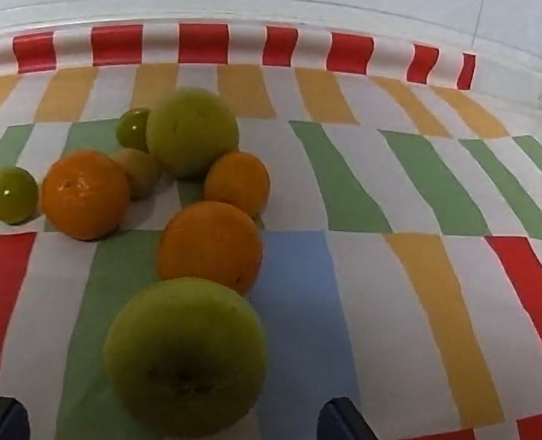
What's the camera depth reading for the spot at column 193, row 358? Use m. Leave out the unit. 0.112
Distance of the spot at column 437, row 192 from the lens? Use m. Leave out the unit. 0.272
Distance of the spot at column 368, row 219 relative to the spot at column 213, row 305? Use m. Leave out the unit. 0.139
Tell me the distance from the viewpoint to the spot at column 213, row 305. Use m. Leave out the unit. 0.119
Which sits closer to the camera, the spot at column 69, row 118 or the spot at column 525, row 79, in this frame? spot at column 69, row 118
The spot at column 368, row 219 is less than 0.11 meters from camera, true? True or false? False
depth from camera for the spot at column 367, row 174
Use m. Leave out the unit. 0.273
